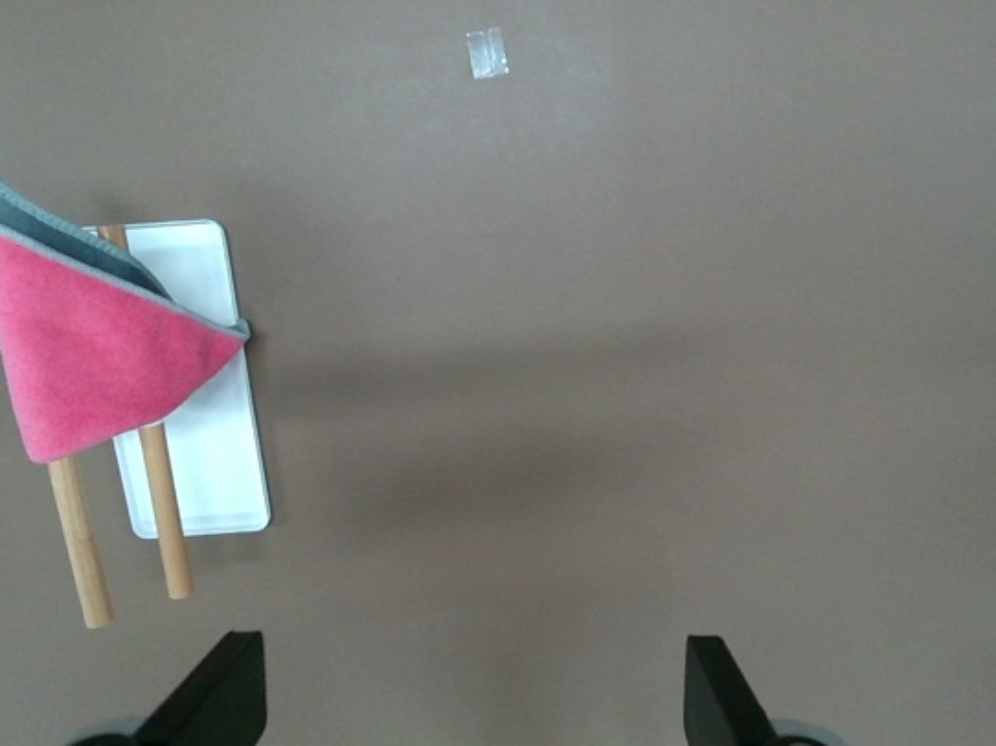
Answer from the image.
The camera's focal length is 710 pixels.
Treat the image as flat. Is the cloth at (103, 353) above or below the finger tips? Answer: above
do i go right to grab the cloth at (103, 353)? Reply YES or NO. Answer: NO
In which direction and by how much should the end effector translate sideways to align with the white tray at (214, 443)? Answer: 22.6 centimetres left
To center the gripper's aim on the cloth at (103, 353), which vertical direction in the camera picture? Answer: up
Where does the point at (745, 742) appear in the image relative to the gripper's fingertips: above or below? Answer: below
